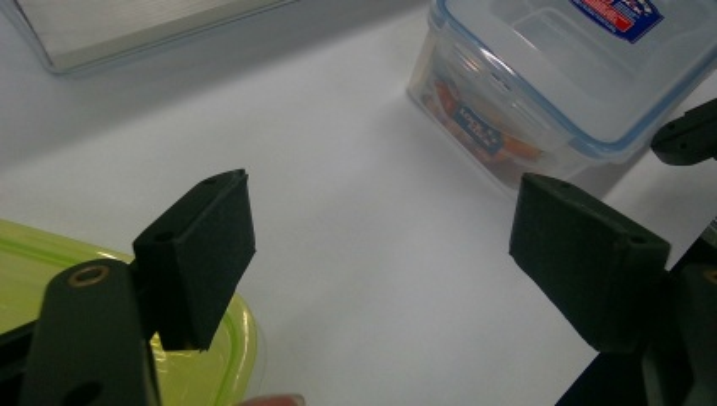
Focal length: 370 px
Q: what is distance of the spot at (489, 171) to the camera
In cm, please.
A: The spot at (489, 171) sits about 22.9 cm away.
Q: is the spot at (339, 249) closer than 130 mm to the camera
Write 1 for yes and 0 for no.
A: 0
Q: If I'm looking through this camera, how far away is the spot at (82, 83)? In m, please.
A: 0.207 m.
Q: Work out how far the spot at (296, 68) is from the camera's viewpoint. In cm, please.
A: I'd say 24.2 cm.
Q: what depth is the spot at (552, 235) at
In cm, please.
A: Somewhere near 9.1 cm.
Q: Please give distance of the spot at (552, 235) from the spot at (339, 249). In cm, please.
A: The distance is about 11.7 cm.
